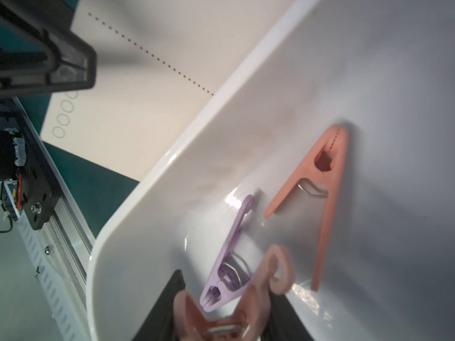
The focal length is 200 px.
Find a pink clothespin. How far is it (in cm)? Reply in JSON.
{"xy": [224, 339], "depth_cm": 8.1}
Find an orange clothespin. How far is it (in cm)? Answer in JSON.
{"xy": [320, 167], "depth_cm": 10.4}
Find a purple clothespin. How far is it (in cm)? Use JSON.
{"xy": [226, 282], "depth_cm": 13.3}
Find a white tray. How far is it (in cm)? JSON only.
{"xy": [392, 69], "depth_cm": 9.5}
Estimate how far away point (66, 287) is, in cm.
23.2
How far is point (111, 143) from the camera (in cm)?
12.4
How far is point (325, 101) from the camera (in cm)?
10.6
